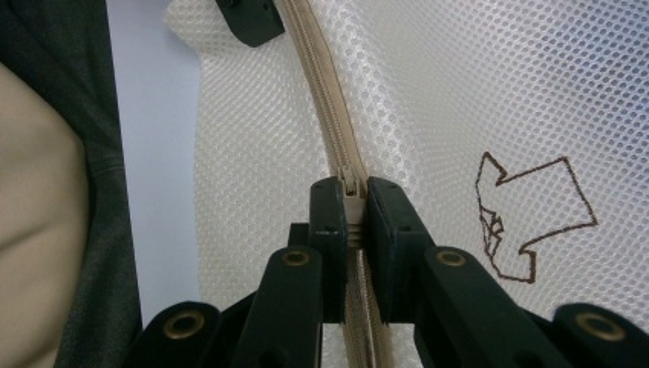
> Point to the brown outline emblem. Write "None" for anything that's not in the picture.
(531,220)
